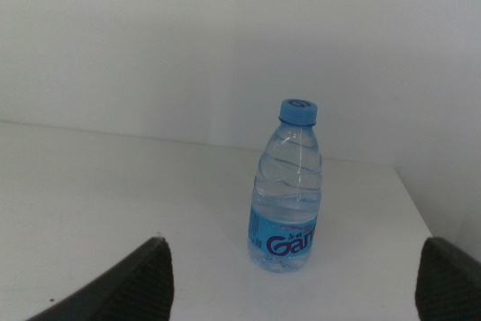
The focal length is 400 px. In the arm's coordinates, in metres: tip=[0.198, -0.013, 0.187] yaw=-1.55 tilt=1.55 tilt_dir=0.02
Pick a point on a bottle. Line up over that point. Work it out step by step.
Bottle: at (287, 193)
Where the gripper would land: below the picture
Error right in the picture ~ 0.014 m
Error up in the picture ~ 0.221 m
Picture right, in the arm's axes = (cos(yaw), sin(yaw)) = (cos(-1.55), sin(-1.55)) = (0.021, -1.000)
Picture up, in the arm's axes = (-sin(yaw), cos(yaw)) = (1.000, 0.021)
Move = error right * picture right + error up * picture up = 0.014 * (0.021, -1.000) + 0.221 * (1.000, 0.021) = (0.221, -0.009) m
Target = tip + move = (0.198, -0.013) + (0.221, -0.009) = (0.419, -0.022) m
Distance to move = sqrt(0.221**2 + (-0.009)**2) = 0.221 m
Lined up before moving (within 0.02 m)? 0.221 >= 0.02, so no
